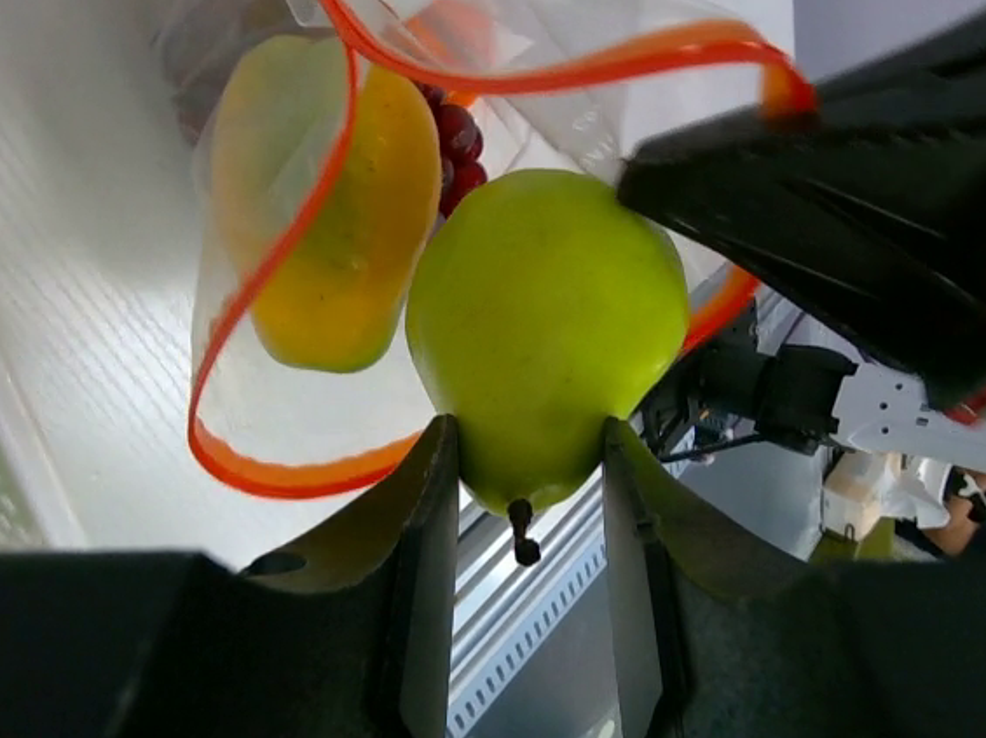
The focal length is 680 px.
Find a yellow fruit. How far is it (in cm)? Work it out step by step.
Pixel: (547, 316)
Edges: (422, 256), (632, 409)
Size in pixels = sqrt((632 - 422)**2 + (409 - 256)**2) = 260 px
Actual size ~ 5.9 cm
Depth = focal length * actual size / size in pixels = 680 * 5.9 / 260 = 15.4 cm
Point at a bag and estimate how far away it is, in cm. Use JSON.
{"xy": [294, 117], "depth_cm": 16.7}
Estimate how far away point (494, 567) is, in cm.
48.1
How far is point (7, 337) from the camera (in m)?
0.238
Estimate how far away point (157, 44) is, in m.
0.252
